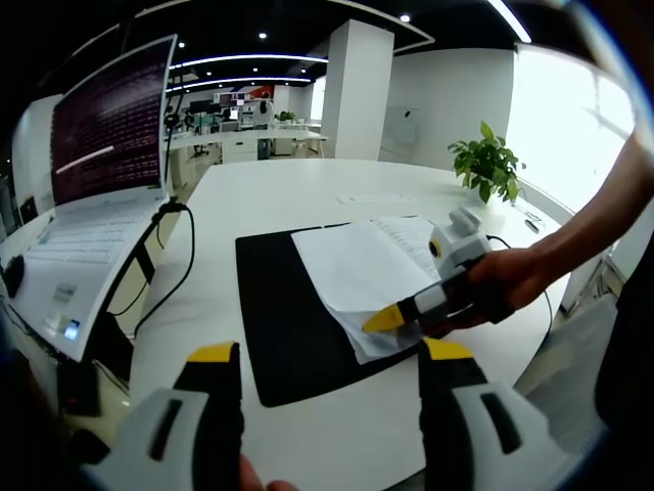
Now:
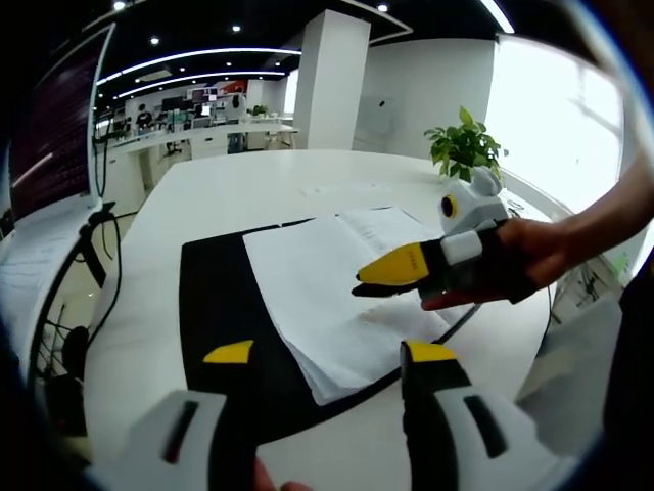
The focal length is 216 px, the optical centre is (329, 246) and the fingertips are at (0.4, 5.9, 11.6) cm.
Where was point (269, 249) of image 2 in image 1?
[315, 245]
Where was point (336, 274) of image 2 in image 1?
[373, 269]
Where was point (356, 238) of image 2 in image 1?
[388, 241]
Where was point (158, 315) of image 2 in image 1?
[216, 296]
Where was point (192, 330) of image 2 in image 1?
[252, 309]
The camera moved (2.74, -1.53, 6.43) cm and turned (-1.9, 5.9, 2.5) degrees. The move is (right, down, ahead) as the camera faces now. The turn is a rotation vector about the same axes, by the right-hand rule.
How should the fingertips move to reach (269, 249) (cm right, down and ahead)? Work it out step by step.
Match in image 1: (315, 245)
Lens distortion: too large to triangulate
Depth ≈ 33.0 cm
Right of the camera ≈ -9.5 cm
Down from the camera ≈ 0.5 cm
From the fingertips = (right, down, depth) − fingertips = (-9.5, 0.5, 33.0) − (0.4, 5.9, 11.6) = (-9.9, -5.4, 21.4) cm
Is that point where the fingertips would close? no
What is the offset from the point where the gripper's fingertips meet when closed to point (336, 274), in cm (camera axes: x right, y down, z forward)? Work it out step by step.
Match in image 1: (373, 269)
Lens distortion: small
Corrected for the turn = (373, 269) rotated by (1.9, -5.9, -2.5) degrees = (351, 260)
Disparity in x = 351 − 336 = 15 px
Pixels from centre = 351 − 329 = 22 px
Depth = (focal length × move right − pixels from centre × move ahead) ÷ disparity = (216 × 2.74 − 22 × 6.43) ÷ 15 = (591.84 − 141.46) ÷ 15 = 450.38 ÷ 15 = 30.0 cm
Right of the camera = (x − centre x) × depth ÷ focal length = (336 − 329) × 30.0 ÷ 216 = 1.0 cm
Down from the camera = (y − centre y) × depth ÷ focal length = (274 − 246) × 30.0 ÷ 216 = 3.9 cm
From the fingertips = (right, down, depth) − fingertips = (1.0, 3.9, 30.0) − (0.4, 5.9, 11.6) = (0.6, -2.0, 18.4) cm
Is that point where the fingertips would close? no
